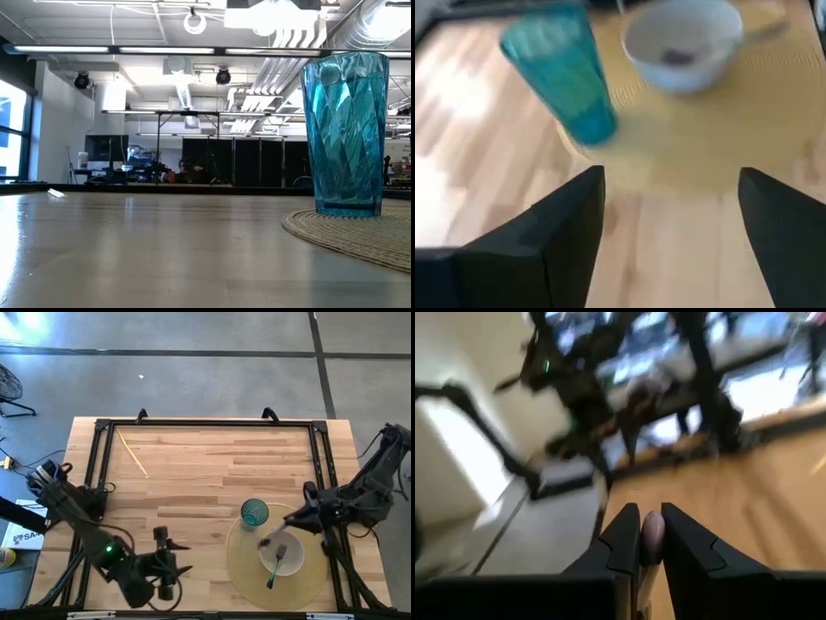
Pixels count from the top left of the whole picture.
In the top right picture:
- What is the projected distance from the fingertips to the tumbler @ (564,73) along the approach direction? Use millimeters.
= 216
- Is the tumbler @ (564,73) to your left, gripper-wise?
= yep
